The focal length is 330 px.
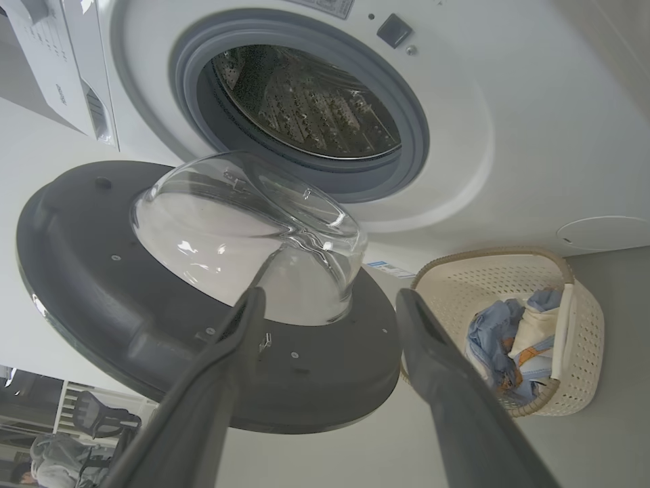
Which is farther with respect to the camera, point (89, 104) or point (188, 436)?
point (89, 104)

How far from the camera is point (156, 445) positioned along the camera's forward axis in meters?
0.056

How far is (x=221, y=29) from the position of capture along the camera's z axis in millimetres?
303

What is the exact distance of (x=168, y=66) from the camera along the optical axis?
1.217 feet

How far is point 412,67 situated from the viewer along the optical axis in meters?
0.292

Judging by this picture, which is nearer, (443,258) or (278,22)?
(278,22)

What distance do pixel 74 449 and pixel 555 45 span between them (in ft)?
10.379

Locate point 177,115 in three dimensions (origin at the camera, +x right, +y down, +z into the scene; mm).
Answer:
(-205, -178, 459)

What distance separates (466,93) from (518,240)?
290 mm

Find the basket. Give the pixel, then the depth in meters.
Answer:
(587,326), 0.395 meters

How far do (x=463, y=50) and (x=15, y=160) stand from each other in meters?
1.540

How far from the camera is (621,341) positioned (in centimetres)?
42.9

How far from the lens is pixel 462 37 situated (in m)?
0.237

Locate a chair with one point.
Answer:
(98, 420)

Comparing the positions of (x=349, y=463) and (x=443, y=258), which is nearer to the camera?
(x=443, y=258)

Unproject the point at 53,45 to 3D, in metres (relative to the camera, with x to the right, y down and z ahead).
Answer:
(-0.322, -0.235, 0.377)

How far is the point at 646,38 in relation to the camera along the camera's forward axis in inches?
11.12

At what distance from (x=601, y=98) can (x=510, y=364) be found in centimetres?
38.5

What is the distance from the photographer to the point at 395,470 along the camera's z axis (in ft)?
2.117
